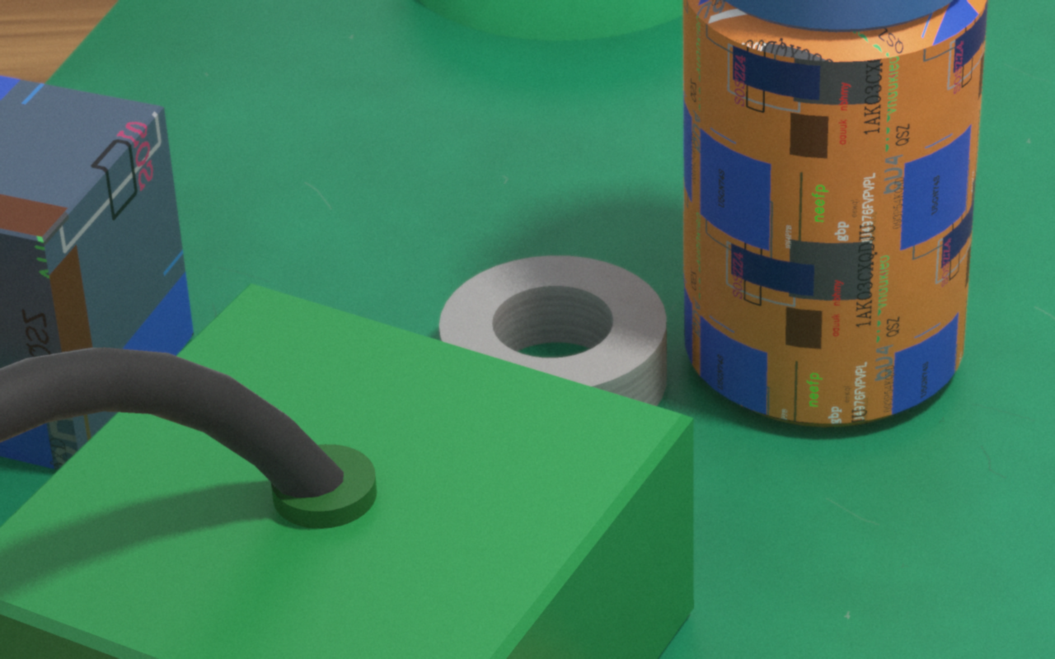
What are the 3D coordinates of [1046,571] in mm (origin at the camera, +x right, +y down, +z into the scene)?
(127, 59, 706)

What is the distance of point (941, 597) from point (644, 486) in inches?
3.81

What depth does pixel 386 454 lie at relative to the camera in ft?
2.138

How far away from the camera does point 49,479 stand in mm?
649

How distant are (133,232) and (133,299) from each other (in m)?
0.019

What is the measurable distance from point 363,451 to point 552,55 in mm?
281

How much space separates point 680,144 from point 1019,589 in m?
0.214

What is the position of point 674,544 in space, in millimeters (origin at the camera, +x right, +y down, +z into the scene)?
(34, 50, 673)

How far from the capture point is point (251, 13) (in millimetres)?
933

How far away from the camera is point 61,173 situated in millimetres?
725

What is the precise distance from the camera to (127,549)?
2.063 feet

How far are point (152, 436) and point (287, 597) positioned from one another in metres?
0.066

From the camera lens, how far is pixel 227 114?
2.905 feet

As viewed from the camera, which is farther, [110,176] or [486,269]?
[486,269]

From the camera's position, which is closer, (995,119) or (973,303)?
(973,303)

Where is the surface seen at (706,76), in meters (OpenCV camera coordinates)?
(0.044, -0.062, 0.704)

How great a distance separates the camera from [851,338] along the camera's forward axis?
0.729 meters

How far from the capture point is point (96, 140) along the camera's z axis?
73.7 cm

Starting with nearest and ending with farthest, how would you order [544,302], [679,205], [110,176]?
[110,176]
[544,302]
[679,205]

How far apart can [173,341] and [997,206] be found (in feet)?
0.785

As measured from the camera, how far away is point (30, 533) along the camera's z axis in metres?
0.634

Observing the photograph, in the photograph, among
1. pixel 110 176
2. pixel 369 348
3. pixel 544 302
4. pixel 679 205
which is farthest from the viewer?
pixel 679 205

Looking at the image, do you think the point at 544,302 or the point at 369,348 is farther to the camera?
the point at 544,302
